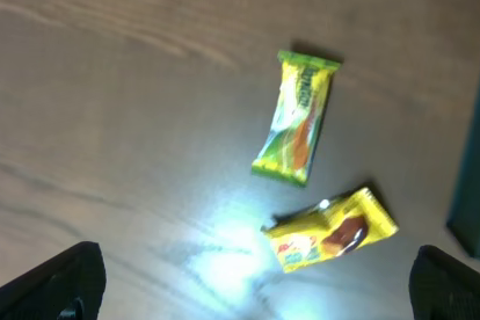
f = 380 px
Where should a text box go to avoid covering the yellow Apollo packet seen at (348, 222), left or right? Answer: left
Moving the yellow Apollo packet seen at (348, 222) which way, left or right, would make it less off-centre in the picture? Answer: left
